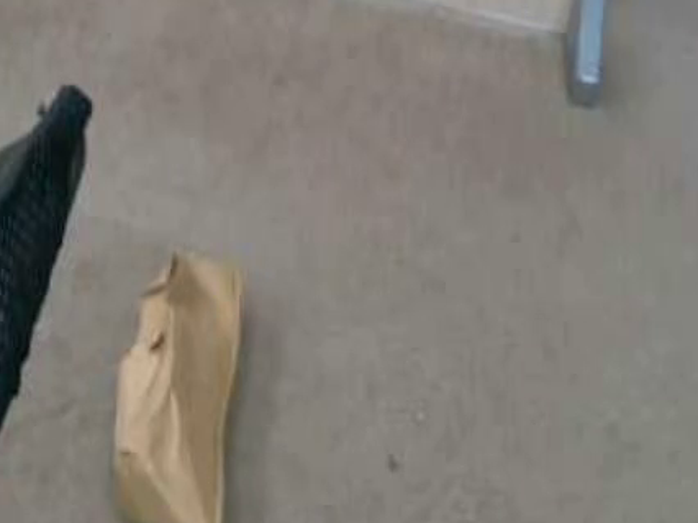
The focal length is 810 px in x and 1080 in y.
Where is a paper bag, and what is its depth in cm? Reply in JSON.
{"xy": [179, 405], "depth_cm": 52.7}
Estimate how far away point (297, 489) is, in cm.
55.9
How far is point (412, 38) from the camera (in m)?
1.038
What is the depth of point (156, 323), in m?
0.586
